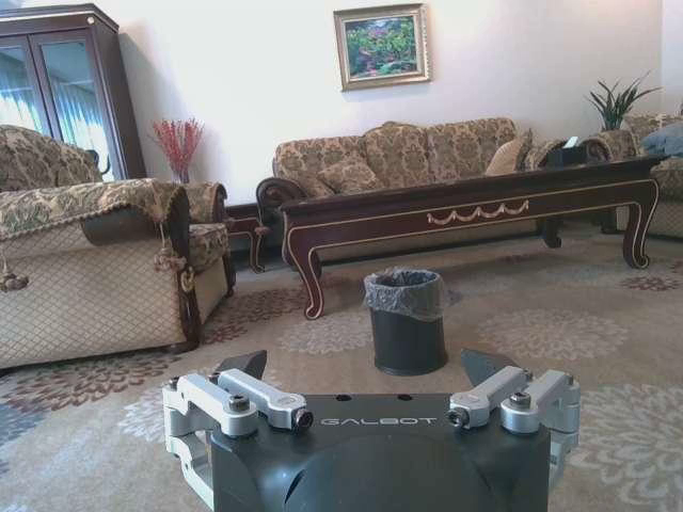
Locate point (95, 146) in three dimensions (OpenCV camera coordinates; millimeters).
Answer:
(-1898, -887, 3190)

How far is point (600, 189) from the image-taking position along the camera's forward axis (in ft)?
6.041

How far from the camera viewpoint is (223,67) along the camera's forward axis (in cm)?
354.4

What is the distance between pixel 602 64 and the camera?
12.387ft

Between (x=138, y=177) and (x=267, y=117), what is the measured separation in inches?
46.30

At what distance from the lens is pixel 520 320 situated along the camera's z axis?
1.500 m

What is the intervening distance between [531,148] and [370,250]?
140.5 cm

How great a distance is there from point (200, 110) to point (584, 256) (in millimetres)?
3128

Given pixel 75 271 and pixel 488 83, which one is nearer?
pixel 75 271

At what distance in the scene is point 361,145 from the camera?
348.6 cm

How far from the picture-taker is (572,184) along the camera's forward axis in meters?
1.824

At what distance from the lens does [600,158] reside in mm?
2733

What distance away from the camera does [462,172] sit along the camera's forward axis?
336.1 centimetres

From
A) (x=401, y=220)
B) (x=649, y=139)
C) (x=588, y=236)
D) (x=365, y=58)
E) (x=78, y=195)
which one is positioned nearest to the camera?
(x=78, y=195)

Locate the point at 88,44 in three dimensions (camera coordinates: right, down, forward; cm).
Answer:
(-187.4, -160.2, 305.3)

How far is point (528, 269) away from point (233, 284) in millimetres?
1634

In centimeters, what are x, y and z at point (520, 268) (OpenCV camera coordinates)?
(94.0, 3.1, 223.4)

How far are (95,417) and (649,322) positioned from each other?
5.612ft

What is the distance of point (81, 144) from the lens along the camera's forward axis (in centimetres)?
316.7

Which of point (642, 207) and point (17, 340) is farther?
point (642, 207)

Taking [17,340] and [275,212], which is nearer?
[17,340]

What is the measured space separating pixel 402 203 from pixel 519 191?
0.512 meters

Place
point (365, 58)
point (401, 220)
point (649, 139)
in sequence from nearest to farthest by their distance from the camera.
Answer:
1. point (401, 220)
2. point (649, 139)
3. point (365, 58)
